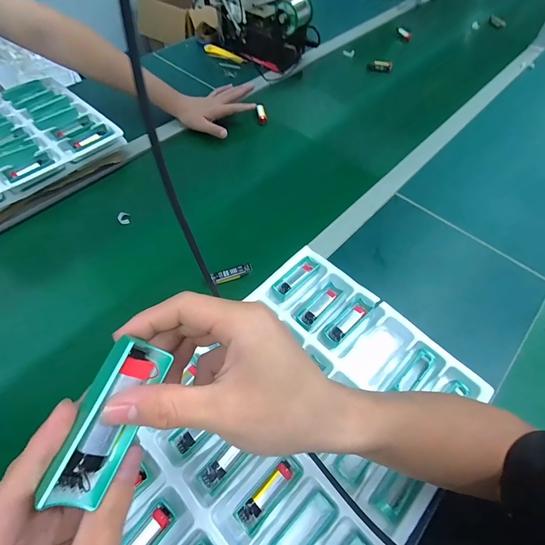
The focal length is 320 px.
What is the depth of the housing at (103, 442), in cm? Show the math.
Opposite edges: (146, 341), (62, 506)
True span ≈ 9.3 cm
Span in the image = √((146 − 62)² + (506 − 341)²) = 185 px
Depth = focal length × true span ÷ span in the image = 320 × 9.3 ÷ 185 = 16.1 cm
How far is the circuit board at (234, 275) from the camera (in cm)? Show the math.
Opposite edges: (212, 280), (252, 268)
True span ≈ 6.7 cm
Span in the image = √((252 − 212)² + (280 − 268)²) = 42 px
Depth = focal length × true span ÷ span in the image = 320 × 6.7 ÷ 42 = 51.0 cm
